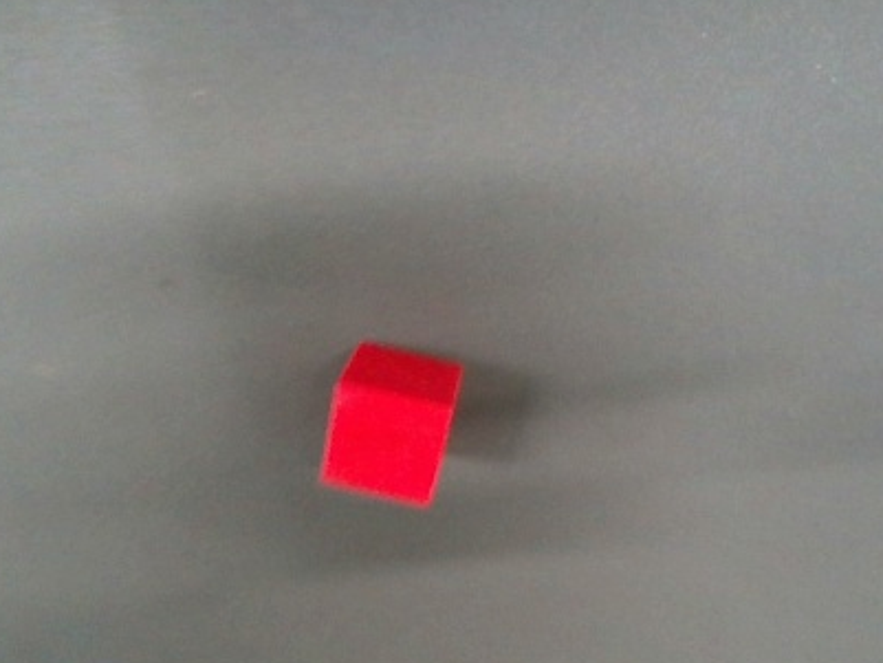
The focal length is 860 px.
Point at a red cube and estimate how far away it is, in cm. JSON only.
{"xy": [393, 401], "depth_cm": 24.9}
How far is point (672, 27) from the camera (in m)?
0.227
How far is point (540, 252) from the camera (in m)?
0.259
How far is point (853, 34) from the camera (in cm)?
22.3
